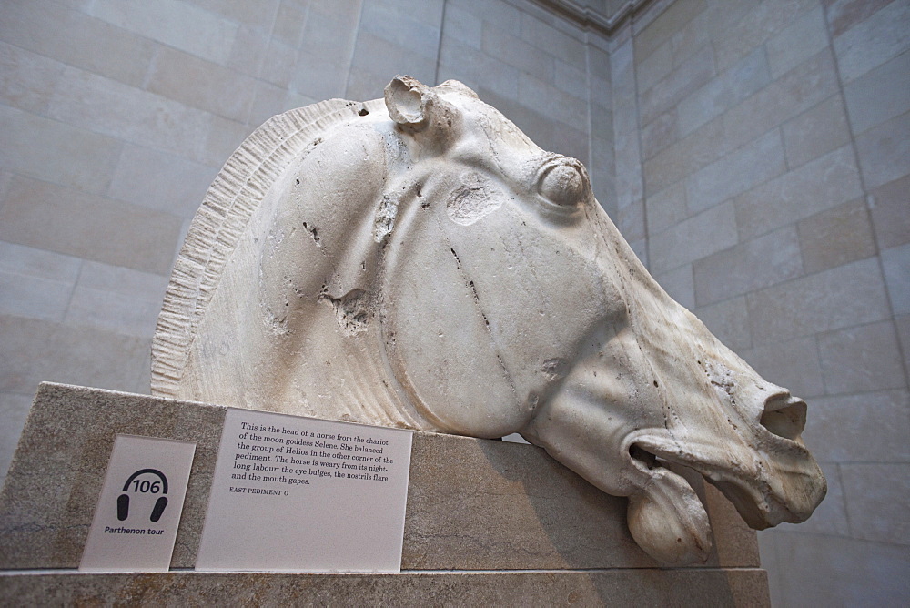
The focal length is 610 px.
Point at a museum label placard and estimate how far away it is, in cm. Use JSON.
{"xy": [307, 497], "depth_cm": 57.6}
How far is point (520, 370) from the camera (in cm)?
68.0
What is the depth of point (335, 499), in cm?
59.0
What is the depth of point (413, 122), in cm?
74.5
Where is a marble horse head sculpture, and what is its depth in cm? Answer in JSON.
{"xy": [466, 313], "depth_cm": 70.1}
